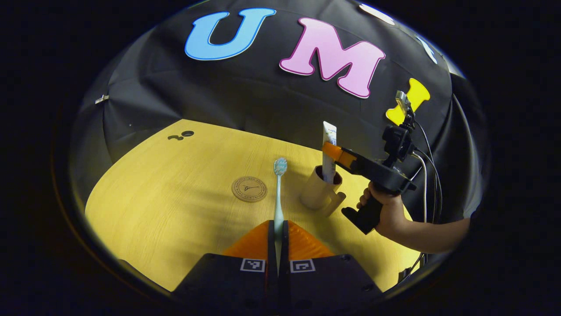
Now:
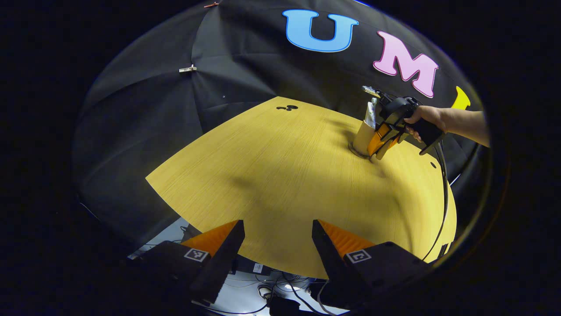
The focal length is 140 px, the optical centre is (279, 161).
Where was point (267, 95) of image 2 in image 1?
[171, 119]
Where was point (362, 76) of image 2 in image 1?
[265, 82]
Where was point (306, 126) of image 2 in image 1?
[187, 160]
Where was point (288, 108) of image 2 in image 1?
[181, 136]
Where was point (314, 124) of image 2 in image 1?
[198, 156]
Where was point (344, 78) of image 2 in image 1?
[245, 89]
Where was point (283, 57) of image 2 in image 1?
[182, 74]
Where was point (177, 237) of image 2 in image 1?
out of view
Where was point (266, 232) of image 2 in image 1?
out of view
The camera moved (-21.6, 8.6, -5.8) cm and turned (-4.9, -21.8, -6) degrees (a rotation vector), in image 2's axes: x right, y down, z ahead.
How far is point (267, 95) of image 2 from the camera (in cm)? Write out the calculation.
In image 1: (171, 119)
Lens distortion: too large to triangulate
Depth by eye ~ 68.0 cm
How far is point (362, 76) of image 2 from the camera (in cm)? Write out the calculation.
In image 1: (265, 82)
Lens distortion: too large to triangulate
Depth by eye ~ 42.9 cm
